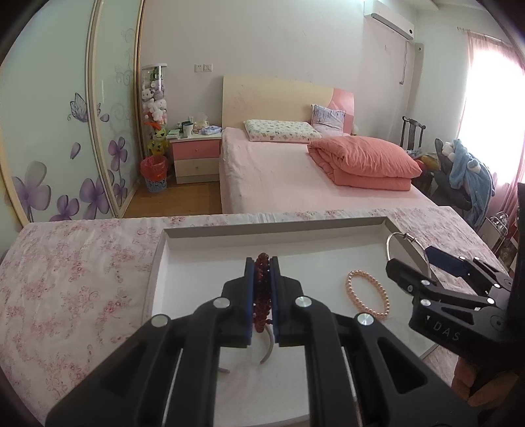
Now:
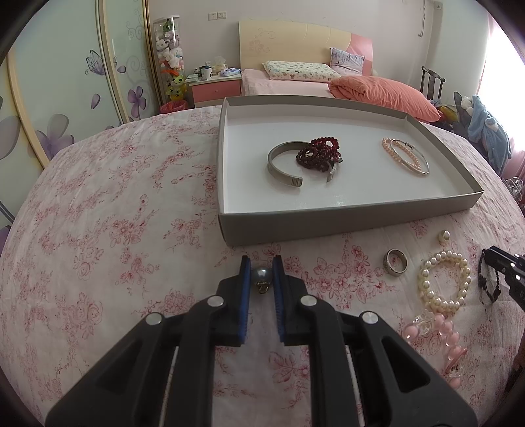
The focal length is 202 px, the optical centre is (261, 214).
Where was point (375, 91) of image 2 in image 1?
[355, 155]
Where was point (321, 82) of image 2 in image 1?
[301, 143]
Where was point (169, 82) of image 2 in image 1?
[151, 135]
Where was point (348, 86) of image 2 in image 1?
[327, 149]
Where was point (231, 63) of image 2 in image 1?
[213, 119]
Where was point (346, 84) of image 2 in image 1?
[326, 147]
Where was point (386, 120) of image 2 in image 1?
[358, 232]
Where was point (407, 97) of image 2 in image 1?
[388, 157]
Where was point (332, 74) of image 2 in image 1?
[312, 134]
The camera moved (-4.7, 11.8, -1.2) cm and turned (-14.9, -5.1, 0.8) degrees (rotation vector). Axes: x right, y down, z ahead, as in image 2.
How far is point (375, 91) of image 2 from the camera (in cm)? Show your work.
Match in image 1: (355, 155)
Lens distortion: too large to triangulate
Depth ≈ 85.9 cm
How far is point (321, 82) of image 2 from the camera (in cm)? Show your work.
Match in image 1: (301, 143)
Lens distortion: too large to triangulate
Depth ≈ 141.9 cm
